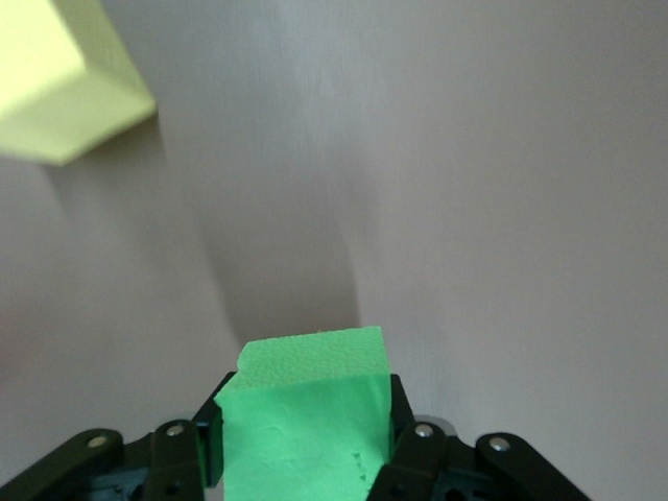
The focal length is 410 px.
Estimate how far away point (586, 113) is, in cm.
21.6
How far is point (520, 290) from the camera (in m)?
0.227
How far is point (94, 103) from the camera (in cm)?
18.0
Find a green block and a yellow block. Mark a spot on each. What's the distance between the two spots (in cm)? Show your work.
Green block: at (305, 404), depth ~ 12.6 cm
Yellow block: at (73, 89), depth ~ 16.2 cm
Gap across the image ~ 14.9 cm
Depth gap = 16.2 - 12.6 = 3.6 cm
Distance = sqrt(gap across the image**2 + depth gap**2) = sqrt(14.9**2 + 3.6**2) = 15.3 cm
